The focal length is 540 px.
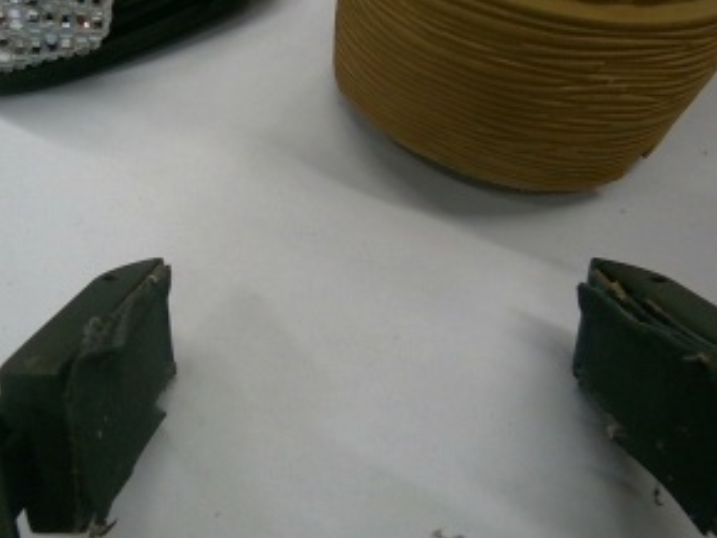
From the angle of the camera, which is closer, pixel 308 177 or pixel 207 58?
pixel 308 177

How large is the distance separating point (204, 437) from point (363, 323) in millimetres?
37

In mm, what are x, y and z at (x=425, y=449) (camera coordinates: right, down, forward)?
(12, 31, 95)

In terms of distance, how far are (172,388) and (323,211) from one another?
5.0 cm

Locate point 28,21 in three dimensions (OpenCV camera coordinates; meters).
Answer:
(-0.082, -0.062, 0.128)

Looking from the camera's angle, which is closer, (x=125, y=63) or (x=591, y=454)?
(x=591, y=454)

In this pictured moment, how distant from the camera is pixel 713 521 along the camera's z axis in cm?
6.5

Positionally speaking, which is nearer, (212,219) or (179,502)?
(179,502)

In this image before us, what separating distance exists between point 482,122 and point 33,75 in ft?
0.390

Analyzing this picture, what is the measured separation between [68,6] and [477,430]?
0.449 ft

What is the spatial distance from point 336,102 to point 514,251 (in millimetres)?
61

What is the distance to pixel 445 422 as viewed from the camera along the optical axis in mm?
98

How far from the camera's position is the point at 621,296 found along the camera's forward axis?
3.14 inches

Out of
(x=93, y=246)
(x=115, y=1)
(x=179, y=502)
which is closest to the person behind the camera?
(x=179, y=502)

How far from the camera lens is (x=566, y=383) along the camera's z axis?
103mm

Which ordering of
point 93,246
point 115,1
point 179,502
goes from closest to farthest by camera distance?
1. point 179,502
2. point 93,246
3. point 115,1

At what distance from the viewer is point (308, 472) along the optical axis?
0.302 ft

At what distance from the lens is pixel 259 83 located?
0.146 meters

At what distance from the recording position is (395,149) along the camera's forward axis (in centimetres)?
13.3

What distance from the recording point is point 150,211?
12.1cm

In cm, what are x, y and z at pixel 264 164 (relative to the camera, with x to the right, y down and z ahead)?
(-2.3, -2.5, 13.0)

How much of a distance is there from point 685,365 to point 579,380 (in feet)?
0.117

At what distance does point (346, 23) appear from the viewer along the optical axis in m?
0.117
